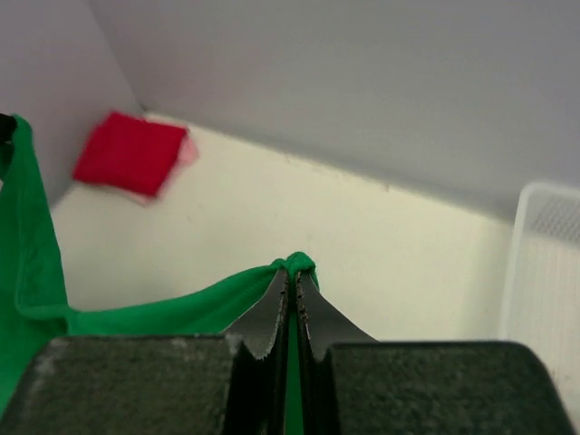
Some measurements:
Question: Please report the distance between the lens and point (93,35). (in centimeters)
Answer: Somewhere near 79.2 cm.

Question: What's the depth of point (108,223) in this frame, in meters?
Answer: About 0.753 m from the camera.

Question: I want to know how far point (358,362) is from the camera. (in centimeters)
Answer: Around 3.2 cm.

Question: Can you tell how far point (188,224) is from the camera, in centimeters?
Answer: About 73.8 cm from the camera.

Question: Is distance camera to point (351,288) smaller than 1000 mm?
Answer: Yes.

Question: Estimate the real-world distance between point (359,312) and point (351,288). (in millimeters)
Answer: Around 45 mm.

